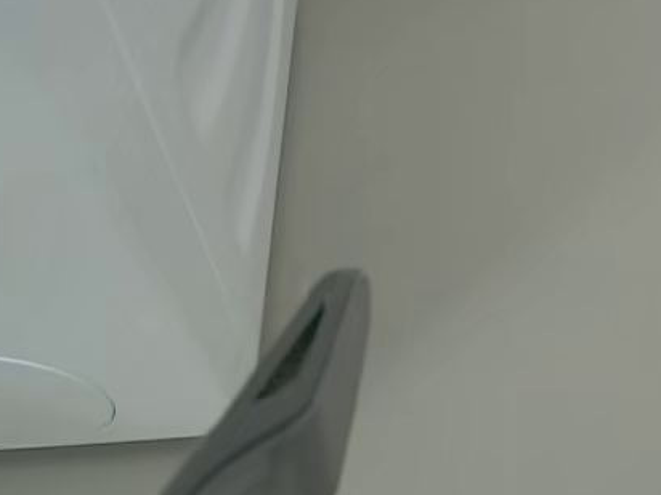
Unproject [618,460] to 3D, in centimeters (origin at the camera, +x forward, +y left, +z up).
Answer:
(46.4, -17.4, -13.1)

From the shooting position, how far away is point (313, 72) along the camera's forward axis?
0.74m

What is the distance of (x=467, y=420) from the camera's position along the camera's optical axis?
1.640 feet

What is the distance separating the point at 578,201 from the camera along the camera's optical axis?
598 mm

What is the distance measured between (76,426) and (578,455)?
290 mm

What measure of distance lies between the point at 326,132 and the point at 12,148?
0.40 meters

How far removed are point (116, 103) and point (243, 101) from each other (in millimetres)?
224

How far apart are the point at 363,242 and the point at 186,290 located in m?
0.22

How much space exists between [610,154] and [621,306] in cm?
15.3

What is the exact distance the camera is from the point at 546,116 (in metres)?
0.66

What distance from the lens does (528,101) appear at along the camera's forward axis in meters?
0.68

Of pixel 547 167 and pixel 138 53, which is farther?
pixel 547 167

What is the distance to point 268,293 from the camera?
1.952 ft

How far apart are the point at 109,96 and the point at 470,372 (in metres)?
0.29

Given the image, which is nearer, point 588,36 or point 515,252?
point 515,252

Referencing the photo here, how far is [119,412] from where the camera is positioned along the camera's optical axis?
0.47 meters

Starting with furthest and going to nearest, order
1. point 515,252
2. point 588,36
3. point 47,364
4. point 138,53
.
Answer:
point 588,36, point 515,252, point 47,364, point 138,53

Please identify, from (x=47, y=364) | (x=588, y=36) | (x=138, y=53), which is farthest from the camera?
(x=588, y=36)

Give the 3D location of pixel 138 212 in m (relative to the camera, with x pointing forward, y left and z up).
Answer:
(0.356, 0.077, 0.015)

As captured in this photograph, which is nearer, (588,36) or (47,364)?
(47,364)

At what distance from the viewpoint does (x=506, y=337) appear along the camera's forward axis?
534 millimetres

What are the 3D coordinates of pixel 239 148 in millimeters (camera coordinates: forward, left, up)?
(538, 55, 65)

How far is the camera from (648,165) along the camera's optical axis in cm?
61.0
